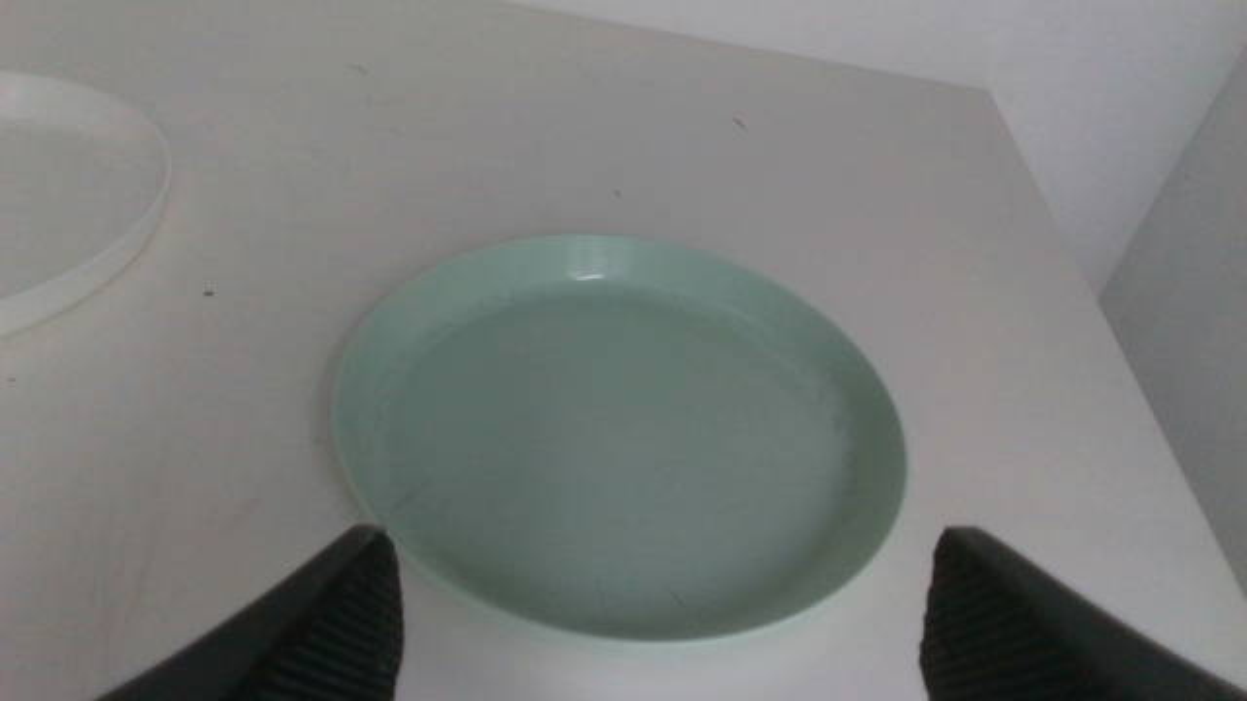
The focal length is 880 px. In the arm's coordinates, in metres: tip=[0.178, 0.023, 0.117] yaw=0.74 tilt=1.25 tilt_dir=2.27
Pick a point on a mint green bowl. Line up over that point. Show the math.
Mint green bowl: at (620, 429)
Spot straight below the gripper: below the image
Offset right in the image ≈ 0.006 m
Offset up in the image ≈ 0.153 m
Image right, in the arm's axes = (cos(yaw), sin(yaw)) = (cos(0.74), sin(0.74)) = (0.738, 0.674)
Image up, in the arm's axes = (-sin(yaw), cos(yaw)) = (-0.674, 0.738)
Move = offset right × image right + offset up × image up = 0.006 × (0.738, 0.674) + 0.153 × (-0.674, 0.738) = (-0.099, 0.117) m
New position = tip + move = (0.178, 0.023) + (-0.099, 0.117) = (0.079, 0.140) m
Length of the move = √((-0.099)² + 0.117²) = 0.153 m
Lined up before moving (within 0.02 m)? 0.153 ≥ 0.02, so no
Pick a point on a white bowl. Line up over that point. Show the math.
White bowl: at (78, 195)
Spot straight below the gripper: below the image
Offset right in the image ≈ -0.222 m
Offset up in the image ≈ 0.251 m
Image right, in the arm's axes = (cos(yaw), sin(yaw)) = (cos(0.74), sin(0.74)) = (0.738, 0.674)
Image up, in the arm's axes = (-sin(yaw), cos(yaw)) = (-0.674, 0.738)
Move = offset right × image right + offset up × image up = -0.222 × (0.738, 0.674) + 0.251 × (-0.674, 0.738) = (-0.333, 0.036) m
New position = tip + move = (0.178, 0.023) + (-0.333, 0.036) = (-0.155, 0.059) m
Length of the move = √((-0.333)² + 0.036²) = 0.335 m
Lined up before moving (within 0.02 m)? 0.335 ≥ 0.02, so no
